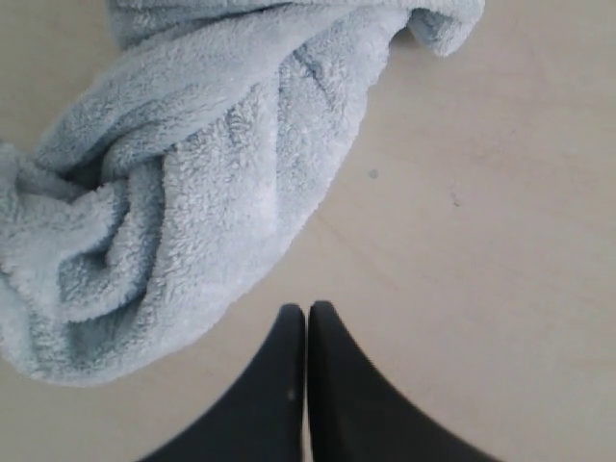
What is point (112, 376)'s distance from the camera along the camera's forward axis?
197 millimetres

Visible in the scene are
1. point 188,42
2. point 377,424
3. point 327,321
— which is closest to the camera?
point 377,424

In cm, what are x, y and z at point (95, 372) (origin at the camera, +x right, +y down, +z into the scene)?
(-8.6, 6.6, 19.5)

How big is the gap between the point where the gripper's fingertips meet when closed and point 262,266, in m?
0.076

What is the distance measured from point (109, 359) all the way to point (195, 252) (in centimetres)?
6.0

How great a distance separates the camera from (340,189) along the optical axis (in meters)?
0.226

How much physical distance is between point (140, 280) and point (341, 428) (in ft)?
0.438

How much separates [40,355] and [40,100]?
0.137 m

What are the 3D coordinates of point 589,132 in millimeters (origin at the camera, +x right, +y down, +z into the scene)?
(124, -35, 209)

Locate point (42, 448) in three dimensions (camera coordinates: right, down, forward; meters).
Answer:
(-0.133, 0.119, 0.241)

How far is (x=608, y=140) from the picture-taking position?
0.207m

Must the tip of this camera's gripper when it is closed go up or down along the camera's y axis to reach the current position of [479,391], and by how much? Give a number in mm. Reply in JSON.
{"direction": "down", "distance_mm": 45}

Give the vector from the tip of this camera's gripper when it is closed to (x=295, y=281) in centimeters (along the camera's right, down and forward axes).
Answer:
(-0.4, 0.1, 10.5)

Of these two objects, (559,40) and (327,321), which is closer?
(327,321)

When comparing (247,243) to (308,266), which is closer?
(247,243)

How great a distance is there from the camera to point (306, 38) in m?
0.170

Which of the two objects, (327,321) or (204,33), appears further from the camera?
(204,33)

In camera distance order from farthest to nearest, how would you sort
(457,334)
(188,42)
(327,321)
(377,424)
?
(457,334) > (188,42) > (327,321) > (377,424)

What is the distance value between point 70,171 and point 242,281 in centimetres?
8.4

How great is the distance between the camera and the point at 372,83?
19.2cm

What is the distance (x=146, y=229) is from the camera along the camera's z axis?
0.587ft

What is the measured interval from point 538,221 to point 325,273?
97 mm

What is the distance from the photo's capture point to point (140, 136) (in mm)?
172

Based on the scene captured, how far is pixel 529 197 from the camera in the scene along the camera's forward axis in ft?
0.691

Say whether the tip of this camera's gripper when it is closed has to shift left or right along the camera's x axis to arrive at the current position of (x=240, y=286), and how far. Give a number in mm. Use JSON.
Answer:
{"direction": "left", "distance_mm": 26}

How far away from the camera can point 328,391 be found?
0.078 m

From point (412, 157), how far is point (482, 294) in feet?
0.225
